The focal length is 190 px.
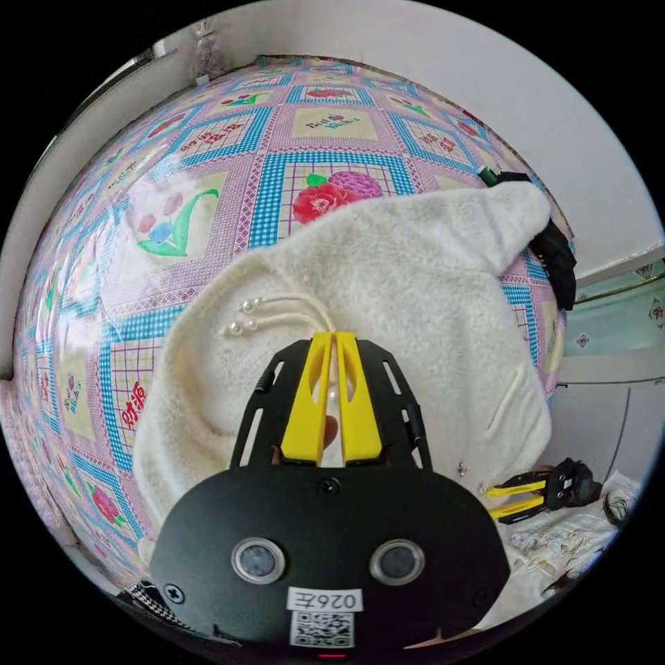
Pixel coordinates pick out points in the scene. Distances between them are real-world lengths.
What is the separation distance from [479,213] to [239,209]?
1.126ft

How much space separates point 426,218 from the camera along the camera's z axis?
0.199m

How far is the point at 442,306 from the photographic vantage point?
0.186 m

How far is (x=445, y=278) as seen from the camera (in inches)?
7.46

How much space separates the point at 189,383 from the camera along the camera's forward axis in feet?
0.500

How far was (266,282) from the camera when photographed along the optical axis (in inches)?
6.79

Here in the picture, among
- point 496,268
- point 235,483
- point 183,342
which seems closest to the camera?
point 235,483

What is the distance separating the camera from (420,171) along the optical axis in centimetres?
22.8

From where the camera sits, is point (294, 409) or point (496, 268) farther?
point (496, 268)

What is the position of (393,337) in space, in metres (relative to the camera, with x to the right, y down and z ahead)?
(0.053, -0.001, 0.177)

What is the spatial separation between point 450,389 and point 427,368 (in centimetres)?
3.8

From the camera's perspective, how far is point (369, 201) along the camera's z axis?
17.9cm

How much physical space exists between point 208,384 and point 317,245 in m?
0.164

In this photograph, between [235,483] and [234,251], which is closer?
[235,483]

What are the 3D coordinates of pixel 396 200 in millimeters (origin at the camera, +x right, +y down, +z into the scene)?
(70, -161, 188)

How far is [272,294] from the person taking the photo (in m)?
0.173

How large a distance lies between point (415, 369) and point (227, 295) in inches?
7.56

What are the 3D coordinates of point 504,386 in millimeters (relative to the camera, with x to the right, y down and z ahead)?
(216, 61, 189)

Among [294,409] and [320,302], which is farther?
[320,302]

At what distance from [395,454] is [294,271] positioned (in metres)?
0.156

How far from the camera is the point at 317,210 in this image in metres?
0.198

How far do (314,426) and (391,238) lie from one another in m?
0.188

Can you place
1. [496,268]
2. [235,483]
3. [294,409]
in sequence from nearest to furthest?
[235,483] < [294,409] < [496,268]
